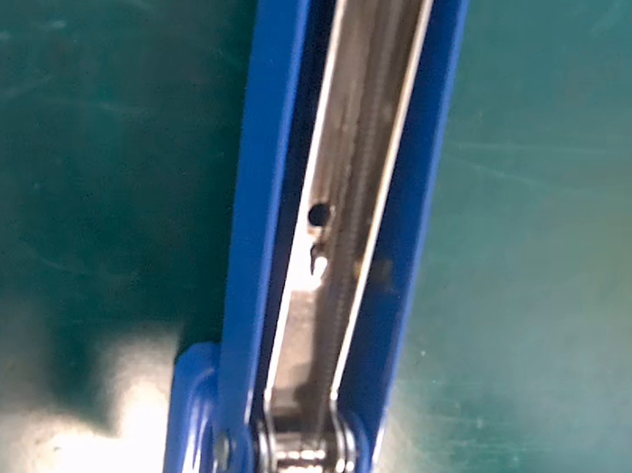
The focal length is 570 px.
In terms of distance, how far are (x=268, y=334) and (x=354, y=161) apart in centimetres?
2.9

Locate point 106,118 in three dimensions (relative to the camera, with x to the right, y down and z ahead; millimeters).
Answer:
(-35, -18, 89)

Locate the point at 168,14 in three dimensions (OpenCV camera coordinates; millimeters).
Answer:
(-24, -33, 88)

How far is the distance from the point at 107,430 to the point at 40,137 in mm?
54

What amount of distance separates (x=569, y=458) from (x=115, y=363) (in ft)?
0.36

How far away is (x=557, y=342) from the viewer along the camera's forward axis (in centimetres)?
13.7

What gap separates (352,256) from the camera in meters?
0.10

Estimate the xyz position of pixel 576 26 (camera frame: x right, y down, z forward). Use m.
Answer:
(0.046, -0.036, 0.114)

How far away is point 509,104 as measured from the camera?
0.11 m

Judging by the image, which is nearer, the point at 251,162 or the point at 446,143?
the point at 251,162

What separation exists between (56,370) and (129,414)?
1.6 centimetres

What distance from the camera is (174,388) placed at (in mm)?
106

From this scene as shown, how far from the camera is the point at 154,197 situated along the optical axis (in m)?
0.10

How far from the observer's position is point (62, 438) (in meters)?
0.10

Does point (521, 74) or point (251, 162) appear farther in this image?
point (521, 74)

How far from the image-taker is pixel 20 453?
0.10m

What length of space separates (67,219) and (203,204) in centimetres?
2.4

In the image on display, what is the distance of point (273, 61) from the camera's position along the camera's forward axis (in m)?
0.08

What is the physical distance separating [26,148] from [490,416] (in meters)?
0.11

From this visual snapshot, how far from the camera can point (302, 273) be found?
0.306 ft

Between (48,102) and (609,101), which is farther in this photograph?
(609,101)
